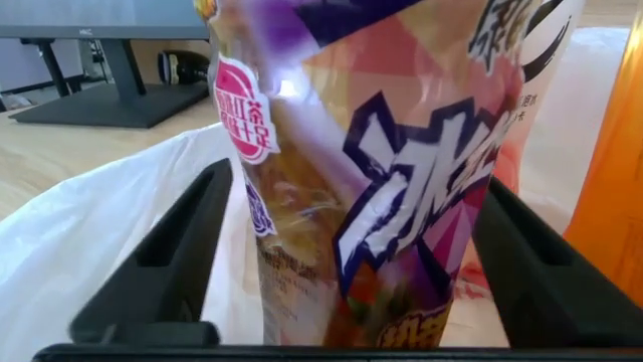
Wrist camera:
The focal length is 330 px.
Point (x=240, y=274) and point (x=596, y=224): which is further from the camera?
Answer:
point (x=240, y=274)
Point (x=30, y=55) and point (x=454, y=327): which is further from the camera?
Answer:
point (x=30, y=55)
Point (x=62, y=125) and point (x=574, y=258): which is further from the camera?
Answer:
point (x=62, y=125)
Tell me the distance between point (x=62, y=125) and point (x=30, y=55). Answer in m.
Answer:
roughly 0.488 meters
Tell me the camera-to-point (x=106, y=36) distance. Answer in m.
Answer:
roughly 0.457 meters
